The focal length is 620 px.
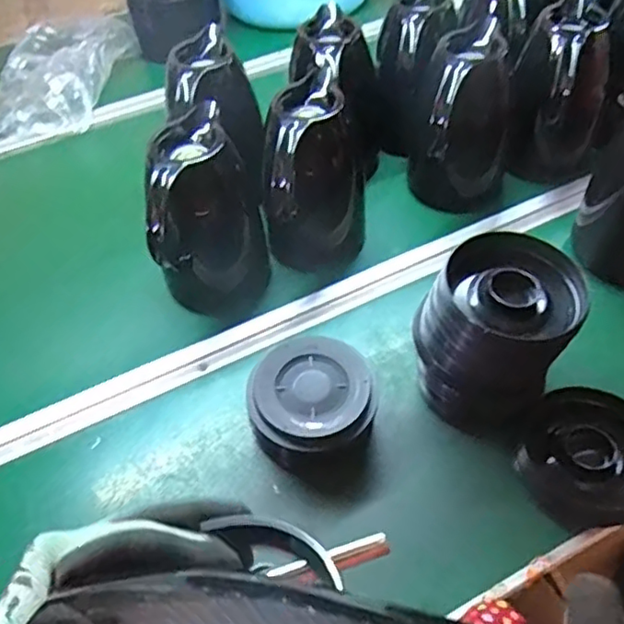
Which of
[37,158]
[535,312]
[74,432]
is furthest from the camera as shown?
[37,158]

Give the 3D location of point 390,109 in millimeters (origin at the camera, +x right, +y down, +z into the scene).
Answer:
(113, -289, 891)

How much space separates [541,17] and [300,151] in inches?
13.85

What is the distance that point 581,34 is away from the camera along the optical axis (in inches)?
28.41

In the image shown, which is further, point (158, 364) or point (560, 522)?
point (158, 364)

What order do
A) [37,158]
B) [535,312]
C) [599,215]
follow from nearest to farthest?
[535,312] < [599,215] < [37,158]

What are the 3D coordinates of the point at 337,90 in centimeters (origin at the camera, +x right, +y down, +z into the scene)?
(2.8, -24.6, 69.0)

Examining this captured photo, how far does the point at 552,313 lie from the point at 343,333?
246 millimetres

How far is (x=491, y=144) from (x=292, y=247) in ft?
0.93

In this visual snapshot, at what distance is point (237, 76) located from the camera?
772mm

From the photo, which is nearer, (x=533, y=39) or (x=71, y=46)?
(x=533, y=39)

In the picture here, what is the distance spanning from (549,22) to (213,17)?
2.055 ft

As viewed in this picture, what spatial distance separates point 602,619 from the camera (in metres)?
0.20

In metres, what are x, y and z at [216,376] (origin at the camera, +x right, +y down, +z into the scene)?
(-0.104, 0.071, 0.679)

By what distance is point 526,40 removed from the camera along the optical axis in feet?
2.60

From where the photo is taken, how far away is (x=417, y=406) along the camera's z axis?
0.64m

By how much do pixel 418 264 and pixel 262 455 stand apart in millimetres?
306

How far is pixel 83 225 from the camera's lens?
86.9 centimetres

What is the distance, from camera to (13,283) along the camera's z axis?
0.81 meters

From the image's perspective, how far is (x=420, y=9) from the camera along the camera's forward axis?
2.576ft

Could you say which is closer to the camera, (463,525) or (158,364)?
(463,525)

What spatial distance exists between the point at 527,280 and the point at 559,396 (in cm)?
13.6

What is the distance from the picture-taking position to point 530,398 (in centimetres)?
61.1
